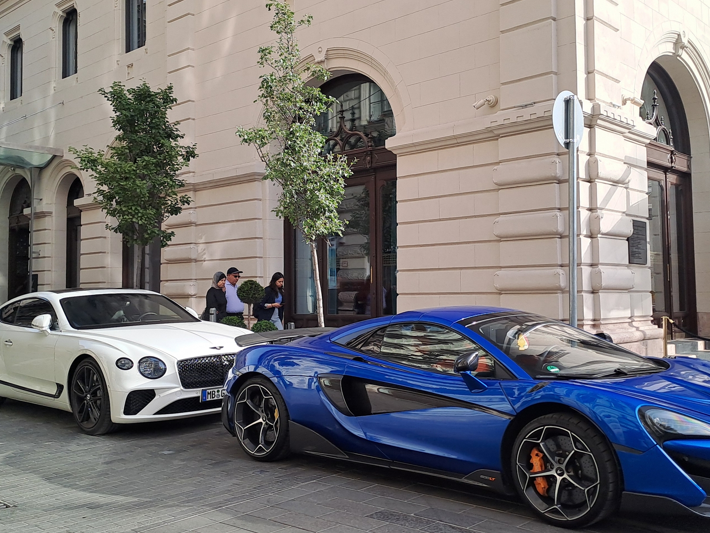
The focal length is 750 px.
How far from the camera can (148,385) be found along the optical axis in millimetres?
7379

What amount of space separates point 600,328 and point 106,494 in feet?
23.6

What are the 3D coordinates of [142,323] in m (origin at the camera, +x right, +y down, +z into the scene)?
(-2.44, 0.66, 8.65)

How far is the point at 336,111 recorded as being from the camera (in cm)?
1437

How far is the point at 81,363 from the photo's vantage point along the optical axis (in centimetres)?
777

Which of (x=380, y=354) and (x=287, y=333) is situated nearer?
(x=380, y=354)

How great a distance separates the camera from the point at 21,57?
2336cm

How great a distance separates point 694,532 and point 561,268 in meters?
5.92

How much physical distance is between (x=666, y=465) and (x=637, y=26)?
384 inches

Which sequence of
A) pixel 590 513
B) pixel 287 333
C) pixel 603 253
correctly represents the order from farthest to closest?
pixel 603 253, pixel 287 333, pixel 590 513

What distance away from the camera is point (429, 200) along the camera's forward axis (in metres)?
11.8

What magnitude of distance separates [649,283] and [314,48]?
283 inches

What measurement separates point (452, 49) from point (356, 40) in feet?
7.12

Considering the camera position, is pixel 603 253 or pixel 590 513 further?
pixel 603 253

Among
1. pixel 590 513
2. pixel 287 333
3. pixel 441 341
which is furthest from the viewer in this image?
pixel 287 333

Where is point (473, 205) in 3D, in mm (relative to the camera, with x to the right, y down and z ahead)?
(1765, -911, 11171)

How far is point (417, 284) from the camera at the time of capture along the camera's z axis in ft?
39.1

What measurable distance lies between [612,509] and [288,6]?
1175cm

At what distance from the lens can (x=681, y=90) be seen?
47.6 feet

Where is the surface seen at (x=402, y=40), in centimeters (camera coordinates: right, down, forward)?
(79, -373, 1238)

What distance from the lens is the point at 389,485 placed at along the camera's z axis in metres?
5.47

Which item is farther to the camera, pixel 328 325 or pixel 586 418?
pixel 328 325

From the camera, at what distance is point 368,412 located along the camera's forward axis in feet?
17.8
